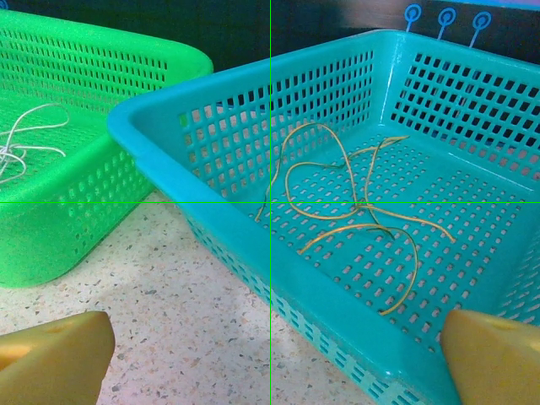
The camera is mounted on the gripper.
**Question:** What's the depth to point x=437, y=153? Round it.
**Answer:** 15 in.

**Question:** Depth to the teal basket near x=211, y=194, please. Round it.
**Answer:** 6 in.

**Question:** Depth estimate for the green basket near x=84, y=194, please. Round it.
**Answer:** 8 in.

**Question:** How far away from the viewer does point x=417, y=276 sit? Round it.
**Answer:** 9 in.

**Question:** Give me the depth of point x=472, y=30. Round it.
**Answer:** 14 in.

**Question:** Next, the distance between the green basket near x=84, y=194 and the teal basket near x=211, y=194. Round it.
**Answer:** 4 in.

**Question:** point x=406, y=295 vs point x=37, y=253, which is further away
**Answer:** Point x=406, y=295.

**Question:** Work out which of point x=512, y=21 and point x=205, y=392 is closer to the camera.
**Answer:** Point x=205, y=392.

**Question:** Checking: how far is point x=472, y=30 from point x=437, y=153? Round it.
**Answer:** 5 in.

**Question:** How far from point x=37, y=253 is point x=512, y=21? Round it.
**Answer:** 19 in.

